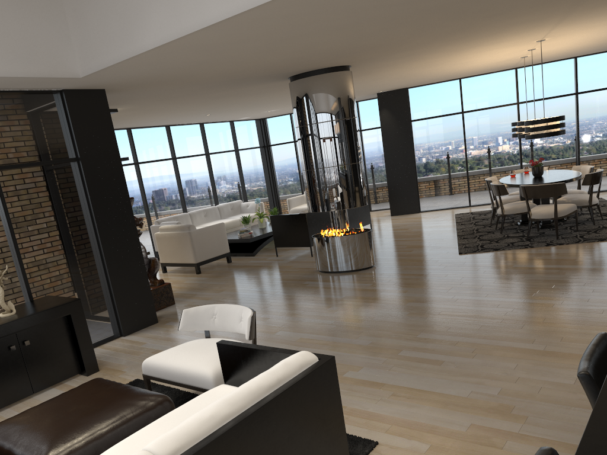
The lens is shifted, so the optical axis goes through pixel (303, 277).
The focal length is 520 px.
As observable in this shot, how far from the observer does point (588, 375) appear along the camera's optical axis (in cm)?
159

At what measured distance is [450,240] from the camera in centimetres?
844

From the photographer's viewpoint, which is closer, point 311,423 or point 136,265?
point 311,423

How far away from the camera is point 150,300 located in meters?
6.29

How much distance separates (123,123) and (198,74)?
439cm

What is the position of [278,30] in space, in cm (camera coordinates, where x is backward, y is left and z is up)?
(-433, 21, 205)

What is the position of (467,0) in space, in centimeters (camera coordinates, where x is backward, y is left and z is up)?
(-434, -136, 230)

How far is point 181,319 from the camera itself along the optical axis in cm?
417

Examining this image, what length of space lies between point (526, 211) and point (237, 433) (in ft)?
23.6

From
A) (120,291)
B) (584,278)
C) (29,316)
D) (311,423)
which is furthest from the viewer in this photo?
(120,291)

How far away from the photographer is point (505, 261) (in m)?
6.68

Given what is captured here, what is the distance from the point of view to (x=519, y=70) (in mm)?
10706

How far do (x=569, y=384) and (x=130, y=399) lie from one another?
2804 millimetres

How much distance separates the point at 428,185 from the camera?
38.7 feet

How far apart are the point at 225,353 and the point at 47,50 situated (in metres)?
3.55

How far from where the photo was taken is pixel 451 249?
785 centimetres

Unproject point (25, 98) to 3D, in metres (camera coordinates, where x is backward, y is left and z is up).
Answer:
(-5.20, 2.77, 1.79)

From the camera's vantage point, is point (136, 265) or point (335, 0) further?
point (136, 265)

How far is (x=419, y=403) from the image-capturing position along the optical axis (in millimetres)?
3509

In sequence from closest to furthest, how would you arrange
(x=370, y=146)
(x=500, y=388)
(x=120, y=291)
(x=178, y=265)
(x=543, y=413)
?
(x=543, y=413) < (x=500, y=388) < (x=120, y=291) < (x=178, y=265) < (x=370, y=146)

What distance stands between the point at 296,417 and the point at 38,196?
4.25 m

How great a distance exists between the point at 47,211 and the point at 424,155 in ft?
27.8

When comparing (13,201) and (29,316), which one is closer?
(29,316)
